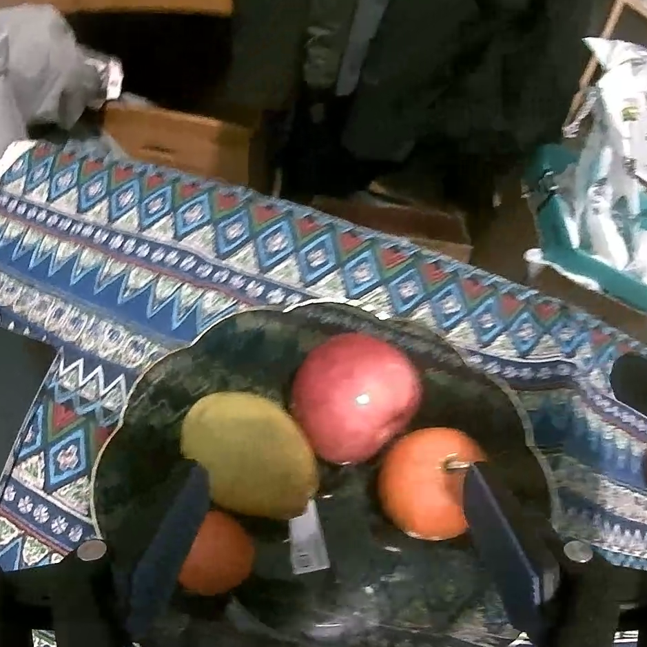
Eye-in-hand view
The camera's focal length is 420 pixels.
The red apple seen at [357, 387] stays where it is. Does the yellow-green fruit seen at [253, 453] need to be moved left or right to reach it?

right

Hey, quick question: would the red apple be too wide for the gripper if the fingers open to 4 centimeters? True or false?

true

